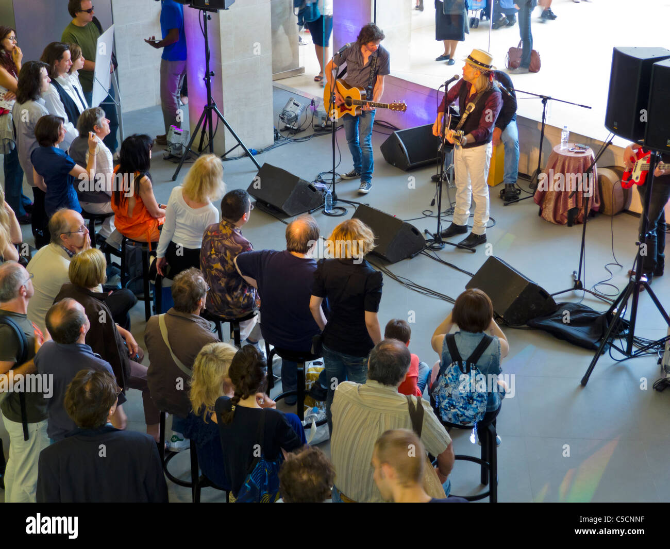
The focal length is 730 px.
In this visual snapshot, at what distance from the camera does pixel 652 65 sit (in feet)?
14.3

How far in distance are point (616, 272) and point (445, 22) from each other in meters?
4.37

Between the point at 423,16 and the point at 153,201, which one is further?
the point at 423,16

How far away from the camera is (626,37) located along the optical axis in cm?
842

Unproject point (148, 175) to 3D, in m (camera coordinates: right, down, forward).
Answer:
(-1.34, -0.71, 5.26)

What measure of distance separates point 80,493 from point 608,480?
8.94 feet

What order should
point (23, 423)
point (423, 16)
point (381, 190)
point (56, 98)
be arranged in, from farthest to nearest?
point (423, 16) → point (381, 190) → point (56, 98) → point (23, 423)

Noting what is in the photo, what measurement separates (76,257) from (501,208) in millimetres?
4586

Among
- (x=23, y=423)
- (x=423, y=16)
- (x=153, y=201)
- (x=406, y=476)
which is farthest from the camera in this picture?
(x=423, y=16)

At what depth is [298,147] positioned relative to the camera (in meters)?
8.89

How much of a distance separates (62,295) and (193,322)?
75 cm

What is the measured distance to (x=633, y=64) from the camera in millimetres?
4477

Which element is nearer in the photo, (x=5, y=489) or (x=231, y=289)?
(x=5, y=489)

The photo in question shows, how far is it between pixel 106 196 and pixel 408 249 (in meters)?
2.53

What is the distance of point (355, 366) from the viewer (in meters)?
3.97

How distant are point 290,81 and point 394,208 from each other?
15.5ft

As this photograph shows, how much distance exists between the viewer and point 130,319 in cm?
501

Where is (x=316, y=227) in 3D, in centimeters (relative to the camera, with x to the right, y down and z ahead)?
(-11, -27, 410)

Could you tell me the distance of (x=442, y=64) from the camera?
9133 millimetres

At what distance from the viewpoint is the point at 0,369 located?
3.47 m

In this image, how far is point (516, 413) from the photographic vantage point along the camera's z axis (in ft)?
14.8

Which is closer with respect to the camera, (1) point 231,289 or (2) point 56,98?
(1) point 231,289

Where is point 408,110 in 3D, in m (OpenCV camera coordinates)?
(0.91, -2.02, 9.02)
